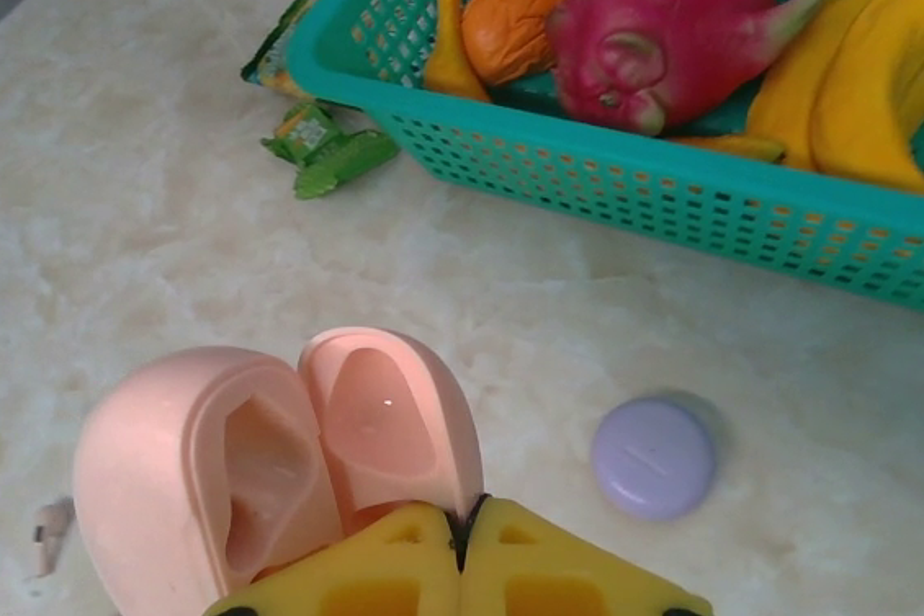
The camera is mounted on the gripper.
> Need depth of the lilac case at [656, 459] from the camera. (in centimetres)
The lilac case at [656, 459] sits about 25.3 cm away.
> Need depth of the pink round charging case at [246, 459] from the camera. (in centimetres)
The pink round charging case at [246, 459] sits about 8.2 cm away.
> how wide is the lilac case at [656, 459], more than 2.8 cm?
Yes.
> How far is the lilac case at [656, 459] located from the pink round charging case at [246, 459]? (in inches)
Around 8.1 in, point to point.
